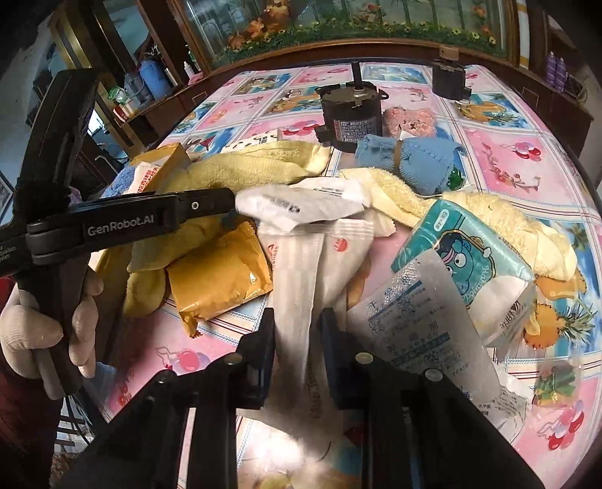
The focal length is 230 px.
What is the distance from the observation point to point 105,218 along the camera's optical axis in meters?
0.07

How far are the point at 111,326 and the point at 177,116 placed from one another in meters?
1.59

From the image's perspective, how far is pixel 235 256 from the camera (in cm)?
15.1

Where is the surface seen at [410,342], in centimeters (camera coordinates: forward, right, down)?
(9.6, 5.4, 4.2)

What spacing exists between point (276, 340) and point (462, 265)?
106mm

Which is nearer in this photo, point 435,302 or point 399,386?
point 399,386

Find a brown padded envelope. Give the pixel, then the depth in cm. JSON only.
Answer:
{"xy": [222, 278], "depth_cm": 14.5}

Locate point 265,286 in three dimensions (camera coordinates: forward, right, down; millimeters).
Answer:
(147, -21, 20)

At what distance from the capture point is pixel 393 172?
0.501 ft

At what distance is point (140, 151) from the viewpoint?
65.94 inches

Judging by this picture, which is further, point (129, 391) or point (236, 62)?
point (236, 62)

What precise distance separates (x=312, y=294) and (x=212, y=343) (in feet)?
0.29

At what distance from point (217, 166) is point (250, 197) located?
0.05 m

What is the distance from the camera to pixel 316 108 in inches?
11.45

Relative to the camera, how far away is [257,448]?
10.3cm

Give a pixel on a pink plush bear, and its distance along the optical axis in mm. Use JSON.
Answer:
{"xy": [410, 122], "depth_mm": 180}

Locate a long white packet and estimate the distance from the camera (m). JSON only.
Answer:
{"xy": [301, 271], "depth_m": 0.116}

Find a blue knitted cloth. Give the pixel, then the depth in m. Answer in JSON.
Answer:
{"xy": [414, 162], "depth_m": 0.138}

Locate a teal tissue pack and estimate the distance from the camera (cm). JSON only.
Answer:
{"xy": [463, 256], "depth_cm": 10.3}

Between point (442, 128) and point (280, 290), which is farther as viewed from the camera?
point (442, 128)

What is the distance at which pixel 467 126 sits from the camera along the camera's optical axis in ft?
0.67

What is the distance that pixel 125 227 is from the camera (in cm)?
8.1
